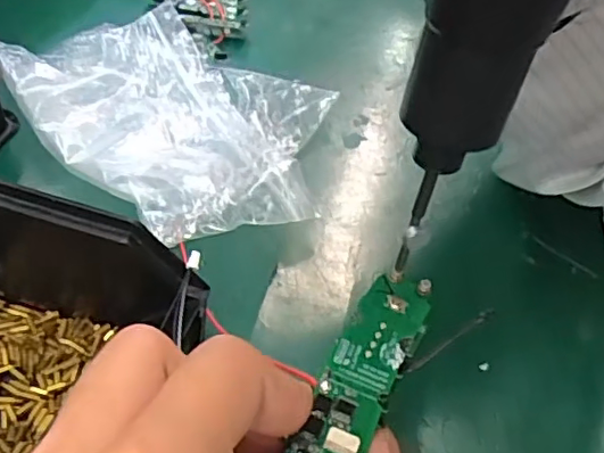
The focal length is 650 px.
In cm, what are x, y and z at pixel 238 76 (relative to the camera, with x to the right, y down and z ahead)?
(-4.3, -9.9, 43.4)

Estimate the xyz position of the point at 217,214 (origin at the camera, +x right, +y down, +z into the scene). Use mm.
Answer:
(-42, -6, 320)

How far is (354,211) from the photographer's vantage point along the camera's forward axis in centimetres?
36.8

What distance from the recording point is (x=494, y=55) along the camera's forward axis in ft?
0.520

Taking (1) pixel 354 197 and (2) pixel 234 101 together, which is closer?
(1) pixel 354 197

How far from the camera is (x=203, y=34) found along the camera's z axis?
486mm

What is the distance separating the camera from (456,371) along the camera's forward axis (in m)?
0.302

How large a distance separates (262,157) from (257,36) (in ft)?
0.525

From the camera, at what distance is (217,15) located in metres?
0.506

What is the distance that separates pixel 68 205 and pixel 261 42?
0.292m

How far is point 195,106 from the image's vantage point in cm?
41.2

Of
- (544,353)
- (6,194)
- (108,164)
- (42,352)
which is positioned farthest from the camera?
(108,164)

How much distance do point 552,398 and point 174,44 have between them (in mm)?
305

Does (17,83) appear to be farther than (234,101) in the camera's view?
No

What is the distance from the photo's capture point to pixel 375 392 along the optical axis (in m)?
0.185

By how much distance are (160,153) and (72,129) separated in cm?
5.4

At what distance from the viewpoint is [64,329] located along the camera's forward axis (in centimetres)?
28.0

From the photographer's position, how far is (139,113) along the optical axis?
15.66 inches

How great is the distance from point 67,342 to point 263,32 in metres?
0.311

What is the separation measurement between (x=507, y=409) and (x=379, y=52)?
0.983ft

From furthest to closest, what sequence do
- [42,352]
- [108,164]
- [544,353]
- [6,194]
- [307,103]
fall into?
[307,103] → [108,164] → [544,353] → [42,352] → [6,194]

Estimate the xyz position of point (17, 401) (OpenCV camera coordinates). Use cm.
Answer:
(-11.6, 7.1, 25.8)

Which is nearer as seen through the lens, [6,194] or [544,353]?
[6,194]
